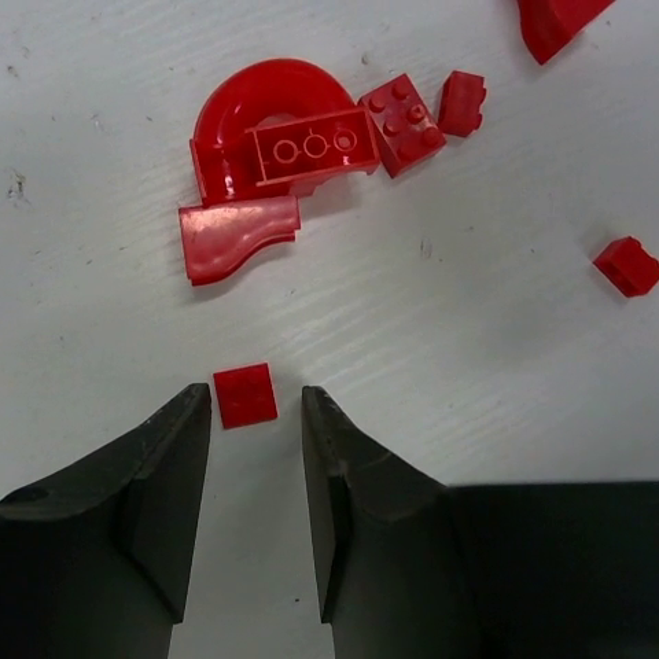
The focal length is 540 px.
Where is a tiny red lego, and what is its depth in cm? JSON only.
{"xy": [626, 264], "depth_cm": 15.9}
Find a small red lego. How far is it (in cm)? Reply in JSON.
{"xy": [245, 390], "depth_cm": 15.3}
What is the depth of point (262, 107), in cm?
15.0
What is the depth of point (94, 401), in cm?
15.2
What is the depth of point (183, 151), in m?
0.157
